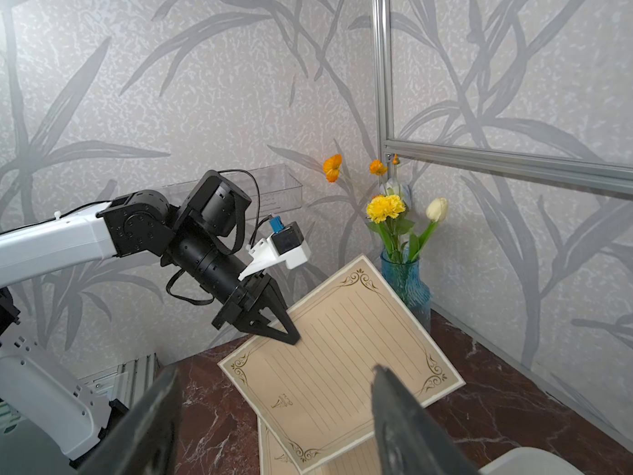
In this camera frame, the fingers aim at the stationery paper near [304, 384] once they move down.
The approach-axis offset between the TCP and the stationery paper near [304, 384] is 8 inches.
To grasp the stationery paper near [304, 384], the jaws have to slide right.
